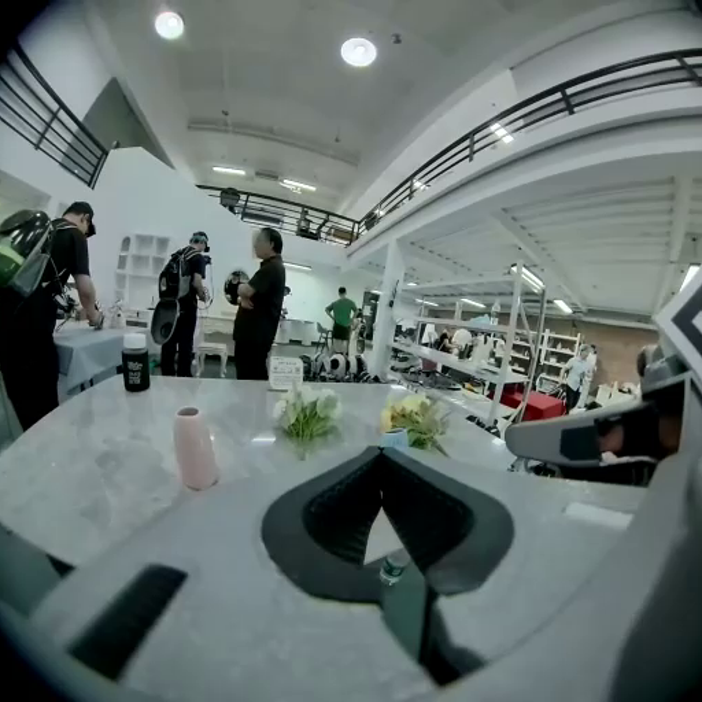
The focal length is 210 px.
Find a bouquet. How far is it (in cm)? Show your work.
Position in the image: (417, 416)
Endpoints: (381, 412), (446, 428)
Size in pixels = √((446 - 381)² + (428 - 412)²) = 67 px
Actual size ≈ 16.2 cm
Depth = focal length · actual size / size in pixels = 210 · 16.2 / 67 = 50.8 cm
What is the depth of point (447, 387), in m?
2.403
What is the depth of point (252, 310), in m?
1.214
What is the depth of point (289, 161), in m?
4.211
